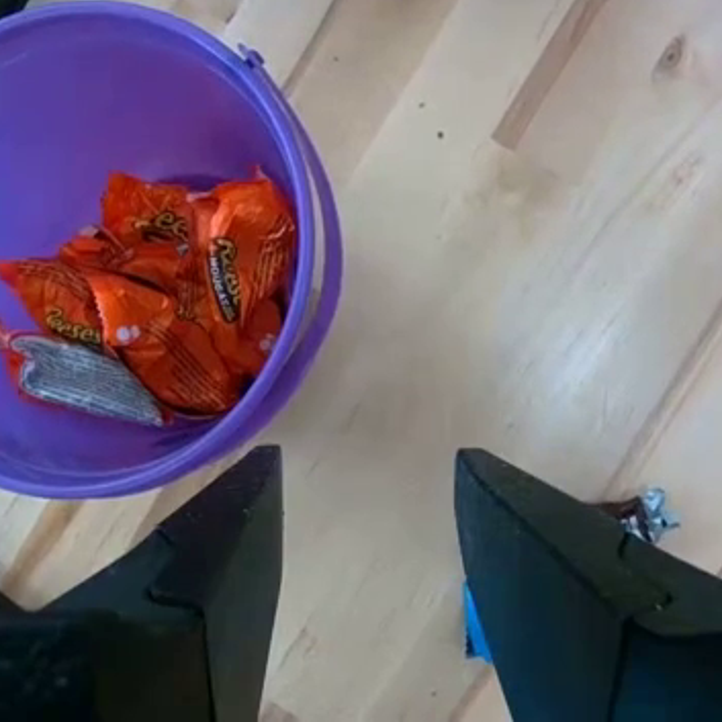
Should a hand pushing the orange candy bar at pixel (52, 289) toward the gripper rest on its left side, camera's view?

Yes

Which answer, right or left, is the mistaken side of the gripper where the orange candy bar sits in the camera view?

Right

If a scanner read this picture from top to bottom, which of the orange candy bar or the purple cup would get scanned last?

The orange candy bar

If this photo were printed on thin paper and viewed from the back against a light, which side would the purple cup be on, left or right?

Right

